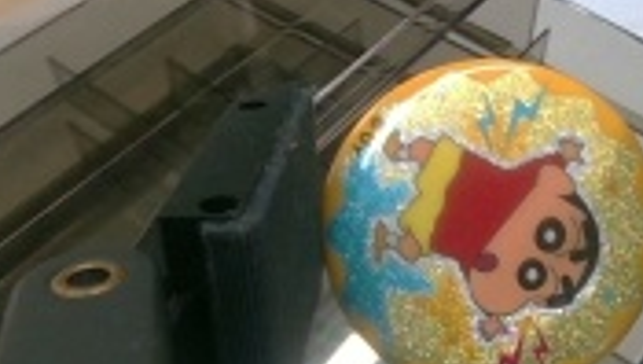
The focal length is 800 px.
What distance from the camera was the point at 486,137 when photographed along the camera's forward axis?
9.4 centimetres

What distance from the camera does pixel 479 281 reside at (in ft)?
0.30

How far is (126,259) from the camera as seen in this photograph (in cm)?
8.2

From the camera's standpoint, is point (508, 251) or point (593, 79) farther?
point (593, 79)

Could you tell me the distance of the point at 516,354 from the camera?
92mm

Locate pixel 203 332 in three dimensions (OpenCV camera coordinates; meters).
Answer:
(-0.012, 0.016, 0.084)

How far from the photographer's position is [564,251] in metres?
0.09

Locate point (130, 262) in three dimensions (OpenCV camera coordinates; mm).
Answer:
(-18, 8, 82)

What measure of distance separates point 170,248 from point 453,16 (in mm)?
125

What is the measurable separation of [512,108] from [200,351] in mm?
45

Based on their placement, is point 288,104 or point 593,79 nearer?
point 288,104

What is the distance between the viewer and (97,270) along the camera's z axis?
82 millimetres

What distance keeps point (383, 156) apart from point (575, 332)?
3.1 centimetres

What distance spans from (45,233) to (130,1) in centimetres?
8.2

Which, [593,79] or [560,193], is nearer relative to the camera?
[560,193]

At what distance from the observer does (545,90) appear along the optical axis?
9.5 centimetres

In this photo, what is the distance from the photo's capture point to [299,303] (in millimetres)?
94

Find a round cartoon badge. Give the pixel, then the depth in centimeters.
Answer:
[494, 226], 9.2 centimeters

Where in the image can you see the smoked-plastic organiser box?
[119,20]
